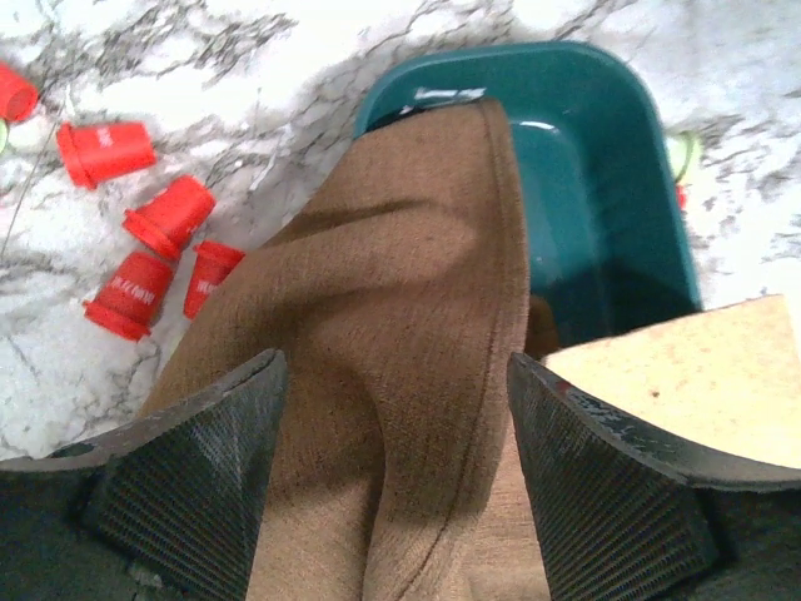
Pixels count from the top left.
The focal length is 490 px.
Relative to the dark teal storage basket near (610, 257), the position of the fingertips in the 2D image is lower.
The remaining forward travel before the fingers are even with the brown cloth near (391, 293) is 4.3 cm.
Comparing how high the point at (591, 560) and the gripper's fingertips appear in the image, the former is lower.
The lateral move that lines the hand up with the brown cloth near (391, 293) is 0.3 cm to the right.
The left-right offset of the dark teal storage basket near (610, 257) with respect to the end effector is 13.7 cm to the right.
